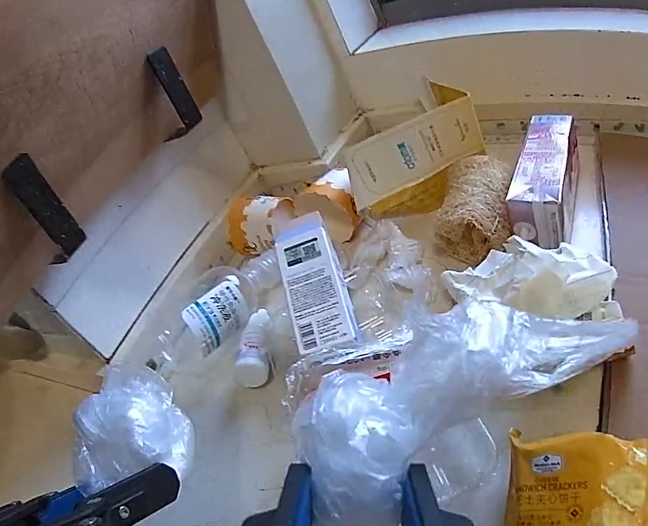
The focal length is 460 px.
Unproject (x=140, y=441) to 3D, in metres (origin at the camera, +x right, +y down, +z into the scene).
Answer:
(-0.084, 0.076, 0.179)

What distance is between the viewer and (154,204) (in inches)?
15.29

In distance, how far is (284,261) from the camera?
30.0 centimetres

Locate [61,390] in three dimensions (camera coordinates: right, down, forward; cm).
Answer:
(-29.1, 12.4, 42.2)

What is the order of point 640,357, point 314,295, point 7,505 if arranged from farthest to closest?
1. point 314,295
2. point 640,357
3. point 7,505

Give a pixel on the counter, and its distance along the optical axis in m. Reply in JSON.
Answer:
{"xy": [220, 487], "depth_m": 0.259}

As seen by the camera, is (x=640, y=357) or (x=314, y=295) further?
(x=314, y=295)

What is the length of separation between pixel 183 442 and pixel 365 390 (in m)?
0.109

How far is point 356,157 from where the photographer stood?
0.353 m

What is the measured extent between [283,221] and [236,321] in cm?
10.7

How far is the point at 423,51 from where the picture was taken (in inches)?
16.92

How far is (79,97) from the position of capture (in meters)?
0.264

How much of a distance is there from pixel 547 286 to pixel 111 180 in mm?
307

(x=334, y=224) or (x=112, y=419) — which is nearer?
(x=112, y=419)

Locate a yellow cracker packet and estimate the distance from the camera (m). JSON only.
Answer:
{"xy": [575, 496], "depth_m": 0.148}

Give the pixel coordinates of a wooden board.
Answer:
(7, 88)

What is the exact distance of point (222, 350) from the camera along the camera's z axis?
0.357 metres

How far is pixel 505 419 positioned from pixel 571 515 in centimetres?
7.7

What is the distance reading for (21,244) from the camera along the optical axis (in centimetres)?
25.0

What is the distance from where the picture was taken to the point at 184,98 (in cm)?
34.8
